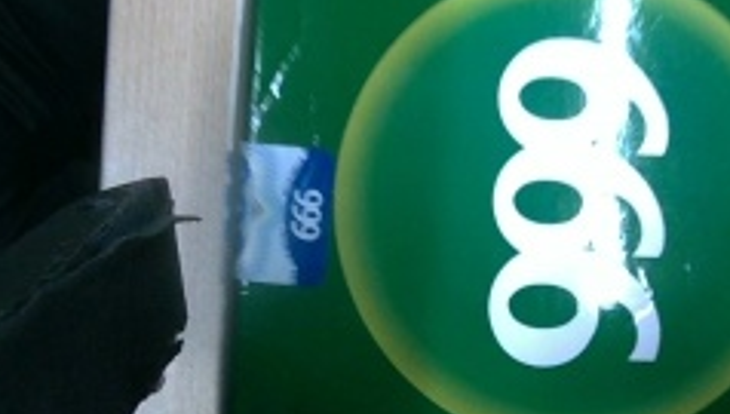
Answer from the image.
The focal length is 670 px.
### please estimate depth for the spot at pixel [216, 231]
15.0 centimeters

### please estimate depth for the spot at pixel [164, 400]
15.2 centimeters

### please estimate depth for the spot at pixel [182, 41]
14.8 centimeters

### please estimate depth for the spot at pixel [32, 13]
27.1 centimeters

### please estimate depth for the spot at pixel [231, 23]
14.8 centimeters

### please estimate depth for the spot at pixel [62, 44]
27.8 centimeters

